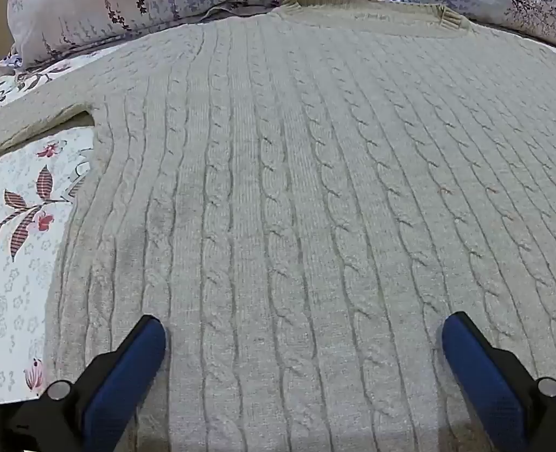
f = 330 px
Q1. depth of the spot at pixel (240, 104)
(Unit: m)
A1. Around 0.194 m.

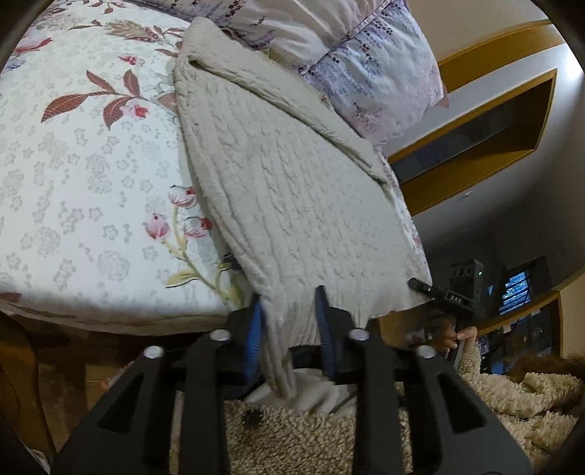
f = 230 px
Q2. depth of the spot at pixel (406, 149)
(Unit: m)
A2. Around 0.890 m.

